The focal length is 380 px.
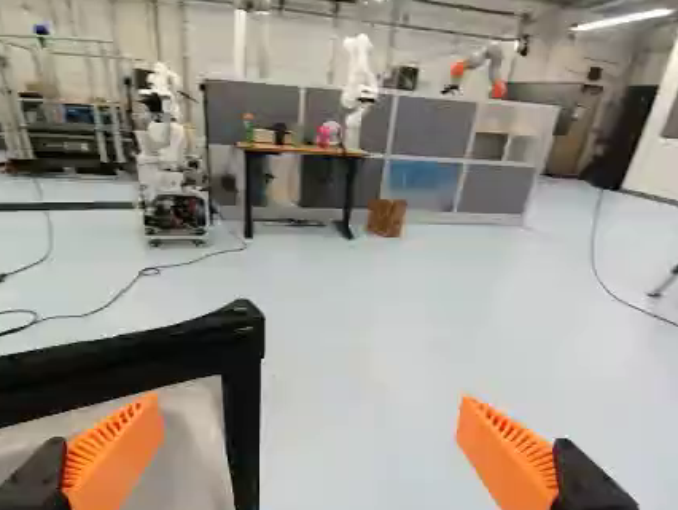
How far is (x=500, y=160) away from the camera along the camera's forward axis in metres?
4.297

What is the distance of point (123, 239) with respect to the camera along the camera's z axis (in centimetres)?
296.6

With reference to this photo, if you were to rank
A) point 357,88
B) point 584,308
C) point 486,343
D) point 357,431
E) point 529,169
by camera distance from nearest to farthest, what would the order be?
point 357,431 < point 486,343 < point 584,308 < point 357,88 < point 529,169

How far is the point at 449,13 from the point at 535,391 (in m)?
7.832

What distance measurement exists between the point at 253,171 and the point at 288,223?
0.574 m

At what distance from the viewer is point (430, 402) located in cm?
146.7

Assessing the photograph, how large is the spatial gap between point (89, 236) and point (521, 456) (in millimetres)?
3517

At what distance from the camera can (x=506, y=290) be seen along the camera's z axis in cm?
267.2

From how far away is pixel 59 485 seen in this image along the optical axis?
0.328ft

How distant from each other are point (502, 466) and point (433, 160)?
413.9 centimetres

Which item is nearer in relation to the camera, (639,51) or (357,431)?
(357,431)

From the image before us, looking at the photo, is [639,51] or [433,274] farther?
[639,51]

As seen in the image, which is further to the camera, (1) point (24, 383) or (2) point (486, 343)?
(2) point (486, 343)

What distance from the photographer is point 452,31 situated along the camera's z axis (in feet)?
25.549

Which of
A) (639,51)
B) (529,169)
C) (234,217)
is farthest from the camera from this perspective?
(639,51)

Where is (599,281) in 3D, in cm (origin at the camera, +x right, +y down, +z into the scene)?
(197.7, 21.9, 303.1)

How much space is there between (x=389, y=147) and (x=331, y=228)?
94.7 cm

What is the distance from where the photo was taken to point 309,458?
113.8cm

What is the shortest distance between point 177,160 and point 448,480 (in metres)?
2.601

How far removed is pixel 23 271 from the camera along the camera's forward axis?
88.40 inches

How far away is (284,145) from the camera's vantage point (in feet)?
11.096

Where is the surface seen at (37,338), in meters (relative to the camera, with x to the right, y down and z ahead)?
(-1.361, 0.371, 1.581)

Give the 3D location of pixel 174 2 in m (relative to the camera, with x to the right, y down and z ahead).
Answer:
(-2.714, -4.072, 6.721)
